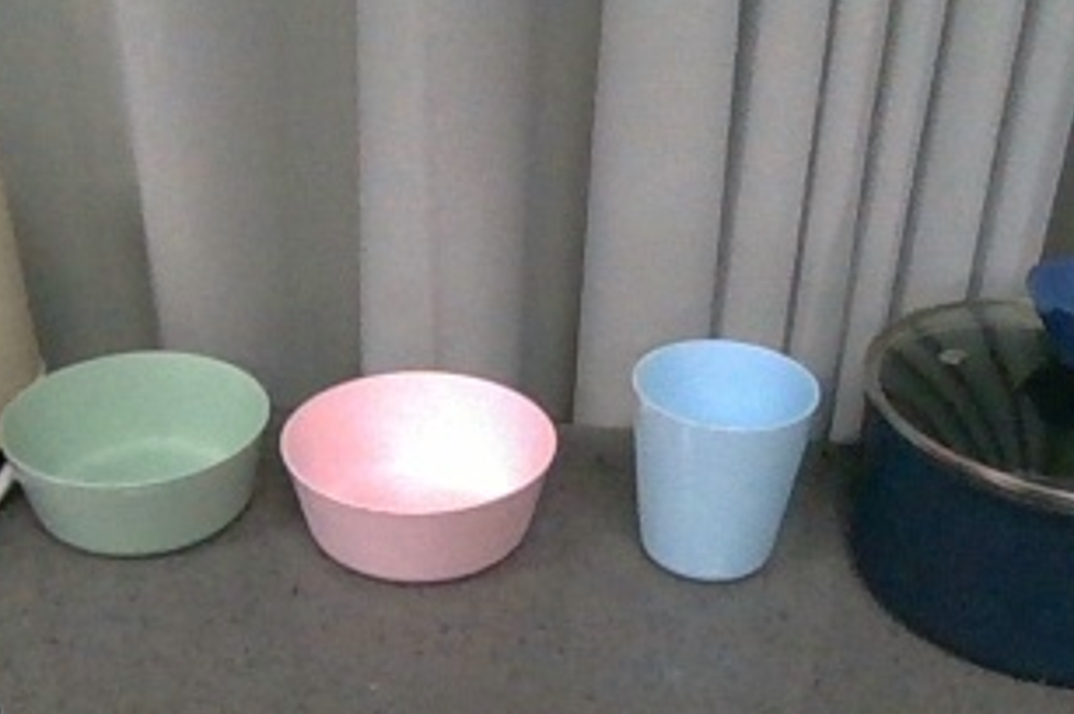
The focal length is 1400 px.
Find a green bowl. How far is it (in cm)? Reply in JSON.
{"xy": [127, 449], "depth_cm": 65.0}
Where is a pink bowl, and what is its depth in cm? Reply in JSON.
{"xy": [418, 467], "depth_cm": 63.3}
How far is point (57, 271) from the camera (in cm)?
71.9
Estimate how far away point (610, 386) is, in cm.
67.2
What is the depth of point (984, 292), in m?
0.625
